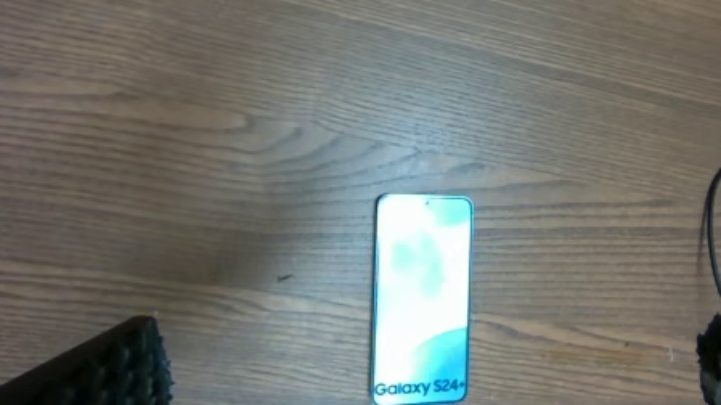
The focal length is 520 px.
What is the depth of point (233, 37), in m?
0.375
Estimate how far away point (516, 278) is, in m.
0.424
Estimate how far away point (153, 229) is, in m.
0.355
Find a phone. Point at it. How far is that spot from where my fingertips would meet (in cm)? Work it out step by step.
Where the fingertips would meet: pixel (412, 346), depth ≈ 9.5 cm
Phone: pixel (424, 222), depth ≈ 39.6 cm
Ahead = object depth - fingertip depth = 39.6 - 9.5 = 30.1 cm
Right of the fingertips ≈ 0.7 cm
Down from the fingertips ≈ 1.2 cm
Distance = sqrt(ahead^2 + right^2 + down^2) = sqrt(30.1^2 + 0.7^2 + 1.2^2) = 30.1 cm
